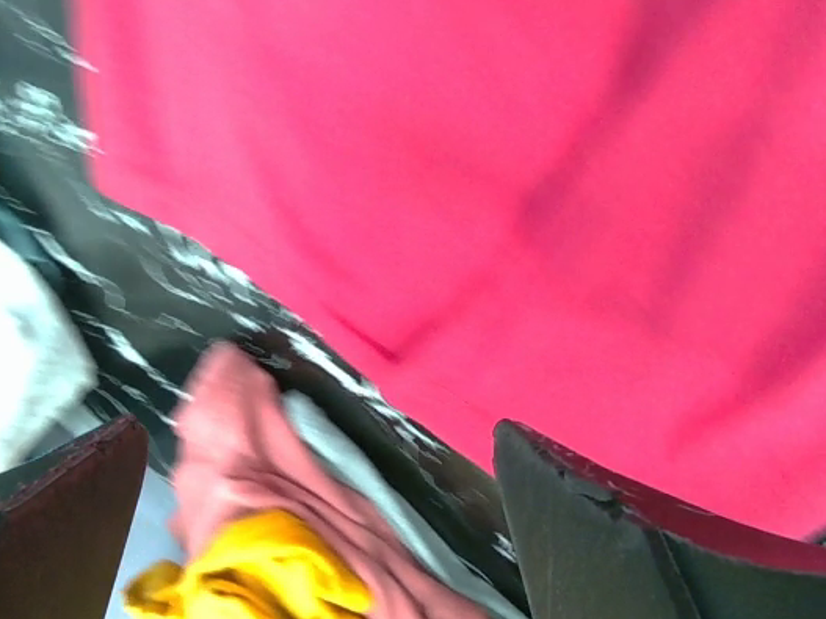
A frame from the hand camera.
tool tip to the cloth seen at (528,187) = 9.2 centimeters.
lateral gap to the fabric seen at (336,452) = 0.6 centimeters to the right.
